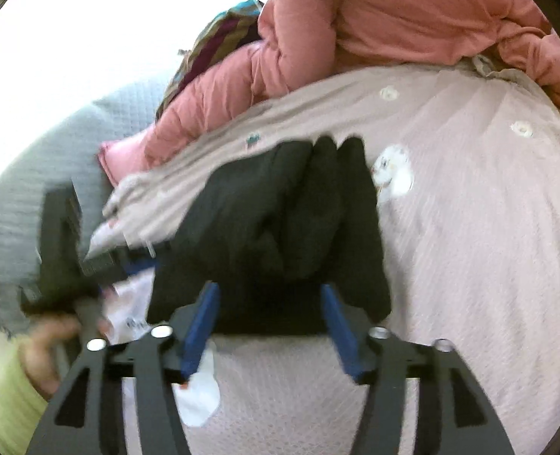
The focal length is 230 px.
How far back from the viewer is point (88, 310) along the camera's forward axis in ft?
0.466

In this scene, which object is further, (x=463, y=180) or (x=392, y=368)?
(x=463, y=180)

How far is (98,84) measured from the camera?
0.840 meters

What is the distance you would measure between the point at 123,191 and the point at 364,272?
0.844 metres

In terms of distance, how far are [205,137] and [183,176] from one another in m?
0.121

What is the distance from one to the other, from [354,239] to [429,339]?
87 mm

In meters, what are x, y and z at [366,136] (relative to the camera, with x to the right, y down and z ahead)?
(0.118, -0.123, 0.284)

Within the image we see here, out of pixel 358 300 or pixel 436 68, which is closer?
pixel 358 300

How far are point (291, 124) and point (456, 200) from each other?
1.155 ft

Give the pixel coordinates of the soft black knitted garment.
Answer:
(291, 230)

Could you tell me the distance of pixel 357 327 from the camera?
0.080 meters

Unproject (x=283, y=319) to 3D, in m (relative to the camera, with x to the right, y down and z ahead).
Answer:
(0.003, 0.064, 0.154)

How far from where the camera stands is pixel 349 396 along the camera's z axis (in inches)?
4.06

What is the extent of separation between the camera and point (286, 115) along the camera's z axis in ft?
1.531

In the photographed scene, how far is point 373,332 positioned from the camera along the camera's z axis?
2.91 inches

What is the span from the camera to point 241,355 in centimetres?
15.4

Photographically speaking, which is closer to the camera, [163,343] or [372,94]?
[163,343]

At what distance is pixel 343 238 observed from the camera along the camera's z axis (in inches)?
6.48
